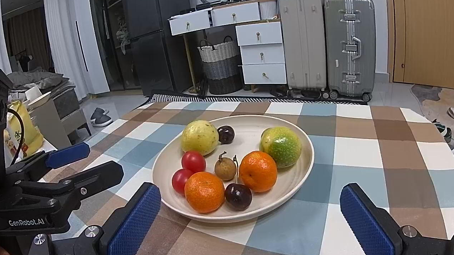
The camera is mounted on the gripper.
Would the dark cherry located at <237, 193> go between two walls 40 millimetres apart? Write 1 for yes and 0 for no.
1
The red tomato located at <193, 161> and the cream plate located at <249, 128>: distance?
Approximately 115 millimetres
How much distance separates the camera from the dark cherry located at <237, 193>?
Approximately 199 millimetres
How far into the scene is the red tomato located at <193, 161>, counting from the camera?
Approximately 248 millimetres
